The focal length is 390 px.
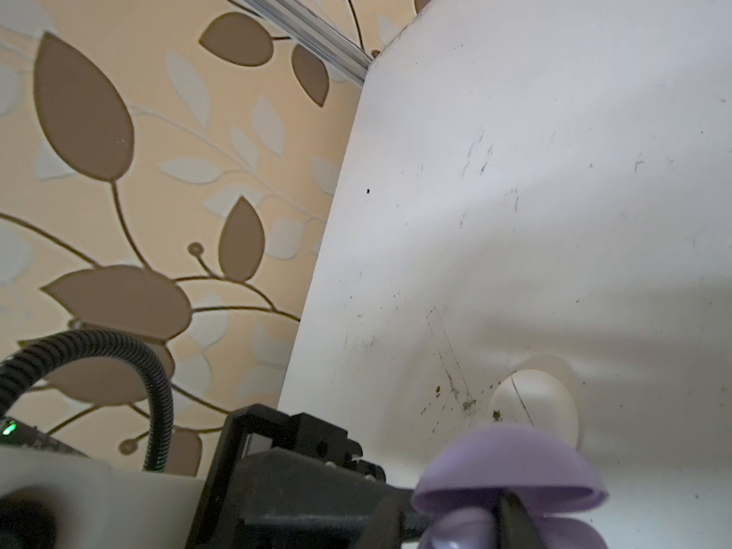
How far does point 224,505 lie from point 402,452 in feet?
0.548

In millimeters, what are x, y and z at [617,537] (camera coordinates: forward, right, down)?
(140, 103, 101)

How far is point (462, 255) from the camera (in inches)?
11.31

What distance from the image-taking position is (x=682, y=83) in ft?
0.570

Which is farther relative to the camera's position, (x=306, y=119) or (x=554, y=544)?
(x=306, y=119)

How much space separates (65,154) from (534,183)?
1.716 feet

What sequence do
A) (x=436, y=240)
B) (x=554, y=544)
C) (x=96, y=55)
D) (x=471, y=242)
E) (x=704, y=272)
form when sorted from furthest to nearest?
(x=96, y=55) > (x=436, y=240) > (x=471, y=242) > (x=704, y=272) > (x=554, y=544)

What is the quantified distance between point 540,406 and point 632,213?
10.3 cm

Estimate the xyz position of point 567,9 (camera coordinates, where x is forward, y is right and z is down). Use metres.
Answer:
(0.270, 0.147, -0.181)

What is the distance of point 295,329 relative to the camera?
24.55 inches

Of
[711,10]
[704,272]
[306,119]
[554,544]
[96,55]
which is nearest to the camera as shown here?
[554,544]

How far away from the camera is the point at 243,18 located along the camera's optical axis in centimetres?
63.0

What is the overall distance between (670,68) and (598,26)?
7.4 cm

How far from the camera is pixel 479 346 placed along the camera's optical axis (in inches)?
9.56

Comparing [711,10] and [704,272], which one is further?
[711,10]

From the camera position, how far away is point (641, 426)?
5.67 inches

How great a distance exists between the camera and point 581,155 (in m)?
0.216

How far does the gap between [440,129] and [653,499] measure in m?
0.327

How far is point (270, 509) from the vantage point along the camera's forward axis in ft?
0.404

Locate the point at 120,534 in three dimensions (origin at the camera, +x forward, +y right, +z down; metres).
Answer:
(0.119, -0.064, 0.066)

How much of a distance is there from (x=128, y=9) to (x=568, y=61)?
21.59 inches

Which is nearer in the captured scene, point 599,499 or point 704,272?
point 599,499

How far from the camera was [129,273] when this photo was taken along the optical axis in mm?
540
